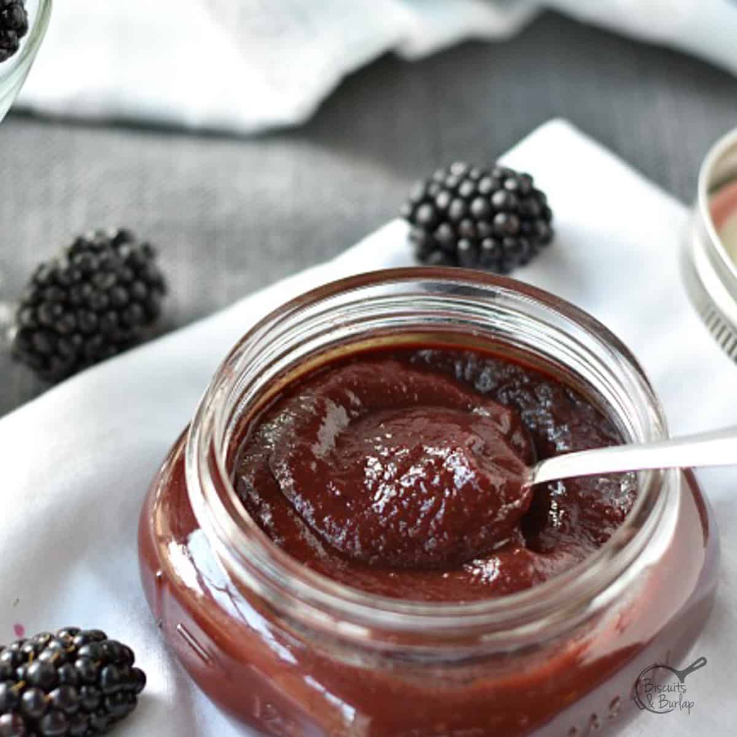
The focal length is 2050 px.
* **the mason jar rim grasp width:** 0.064 m
* **estimated width of the blackberry on napkin near (478,217):** 0.018 m
* **the blackberry on napkin near (478,217) major axis length:** 0.027 m
